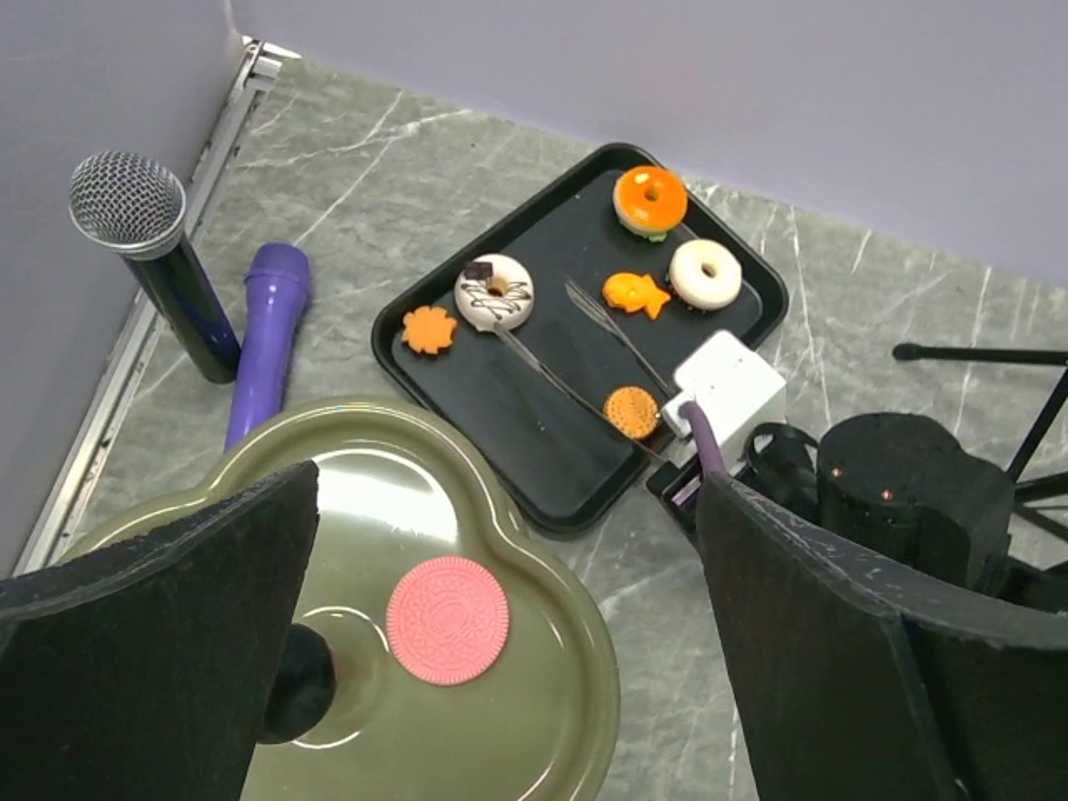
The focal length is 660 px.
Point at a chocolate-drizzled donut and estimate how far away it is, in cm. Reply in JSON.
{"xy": [496, 296], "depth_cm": 55.2}
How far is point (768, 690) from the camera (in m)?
0.103
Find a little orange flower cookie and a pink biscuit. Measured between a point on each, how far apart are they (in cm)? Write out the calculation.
Little orange flower cookie: at (429, 327), depth ≈ 54.2 cm
Pink biscuit: at (448, 619), depth ≈ 23.6 cm
Offset in the image plane ≈ 15.2 cm
Depth offset = 54.2 - 23.6 = 30.6 cm
Total distance = √(offset in the image plane² + depth offset²) = √(15.2² + 30.6²) = 34.2 cm
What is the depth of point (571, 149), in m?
0.655
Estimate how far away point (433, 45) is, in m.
0.602
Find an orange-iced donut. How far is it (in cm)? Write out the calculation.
Position in the image: (651, 201)
Opposite edges: (622, 173), (675, 227)
Span in pixels = √((675 - 622)² + (227 - 173)²) = 76 px
Real span ≈ 7.2 cm
Distance = focal length · real span / span in pixels = 660 · 7.2 / 76 = 62.5 cm
